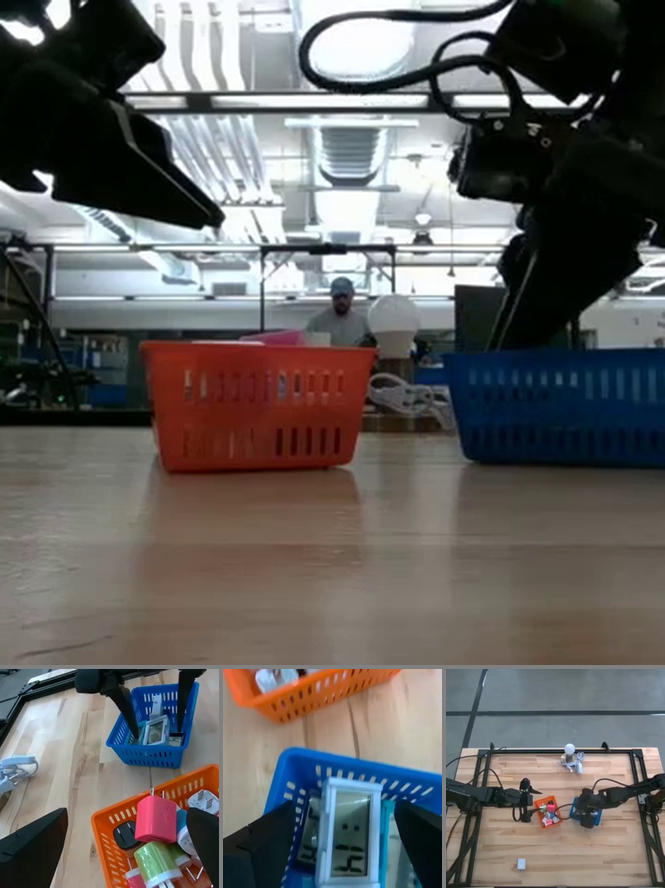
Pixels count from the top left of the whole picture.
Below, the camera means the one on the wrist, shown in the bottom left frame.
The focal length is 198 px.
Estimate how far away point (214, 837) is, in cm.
8.2
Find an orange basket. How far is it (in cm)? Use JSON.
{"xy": [200, 784], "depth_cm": 22.5}
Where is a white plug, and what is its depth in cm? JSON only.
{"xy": [205, 801], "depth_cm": 20.8}
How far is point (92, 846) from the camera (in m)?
0.257
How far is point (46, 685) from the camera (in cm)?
61.2
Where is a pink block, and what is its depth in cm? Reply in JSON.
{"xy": [155, 818], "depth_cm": 18.0}
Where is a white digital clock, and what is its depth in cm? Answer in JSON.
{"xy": [155, 730], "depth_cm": 29.4}
